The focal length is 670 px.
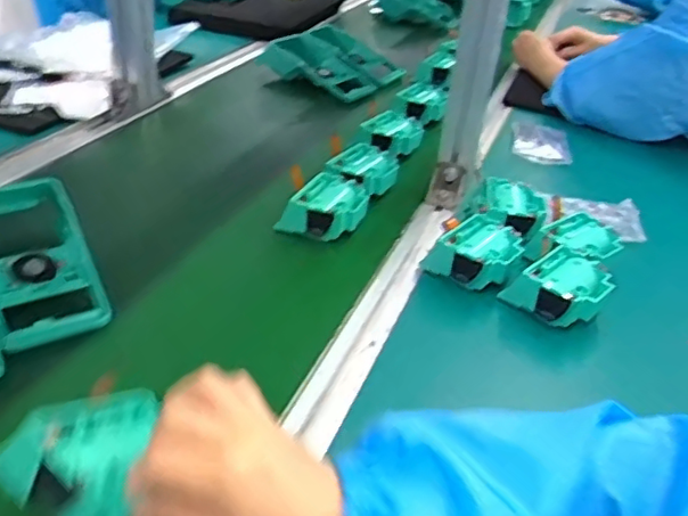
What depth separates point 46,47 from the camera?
3.128 ft

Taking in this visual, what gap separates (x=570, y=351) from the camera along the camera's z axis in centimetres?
59.4

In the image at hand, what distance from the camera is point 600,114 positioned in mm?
958

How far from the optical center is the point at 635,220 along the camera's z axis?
0.715 m

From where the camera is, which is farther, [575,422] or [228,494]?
[575,422]

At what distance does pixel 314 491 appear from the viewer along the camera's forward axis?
337 millimetres

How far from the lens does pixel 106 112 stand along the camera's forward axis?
2.775 feet

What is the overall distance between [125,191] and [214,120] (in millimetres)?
212

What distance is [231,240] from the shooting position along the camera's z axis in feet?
2.261

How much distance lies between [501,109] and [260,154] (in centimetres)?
39.9

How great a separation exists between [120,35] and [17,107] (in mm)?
156

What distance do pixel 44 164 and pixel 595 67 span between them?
0.731 metres

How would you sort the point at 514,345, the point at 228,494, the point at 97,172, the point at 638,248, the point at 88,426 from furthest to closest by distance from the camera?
1. the point at 97,172
2. the point at 638,248
3. the point at 514,345
4. the point at 88,426
5. the point at 228,494

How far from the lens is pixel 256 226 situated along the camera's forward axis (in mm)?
701

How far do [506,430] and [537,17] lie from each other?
1713 mm

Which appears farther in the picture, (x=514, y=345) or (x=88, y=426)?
(x=514, y=345)

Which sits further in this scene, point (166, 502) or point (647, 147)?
point (647, 147)

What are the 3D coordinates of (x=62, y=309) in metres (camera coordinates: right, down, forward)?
(-0.225, 0.040, 0.549)

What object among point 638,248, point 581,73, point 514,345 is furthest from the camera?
point 581,73

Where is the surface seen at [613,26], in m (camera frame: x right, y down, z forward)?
(0.686, -0.588, 1.638)

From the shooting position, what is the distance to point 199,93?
3.184 feet

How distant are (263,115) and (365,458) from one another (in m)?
0.716

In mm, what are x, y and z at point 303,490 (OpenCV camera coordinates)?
(-19, 112, 333)
